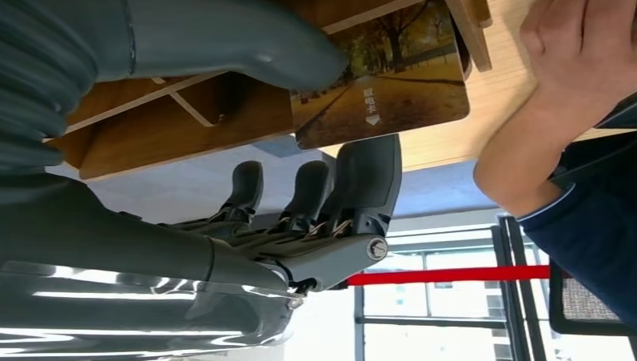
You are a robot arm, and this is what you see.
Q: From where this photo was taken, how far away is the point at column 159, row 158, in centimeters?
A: 16 cm.
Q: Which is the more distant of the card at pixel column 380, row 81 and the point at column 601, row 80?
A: The point at column 601, row 80.
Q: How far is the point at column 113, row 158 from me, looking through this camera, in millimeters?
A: 172 mm.
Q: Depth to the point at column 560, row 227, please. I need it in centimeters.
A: 43 cm.
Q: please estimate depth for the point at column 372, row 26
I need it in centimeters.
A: 11 cm.
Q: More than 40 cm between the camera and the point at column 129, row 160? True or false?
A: False.
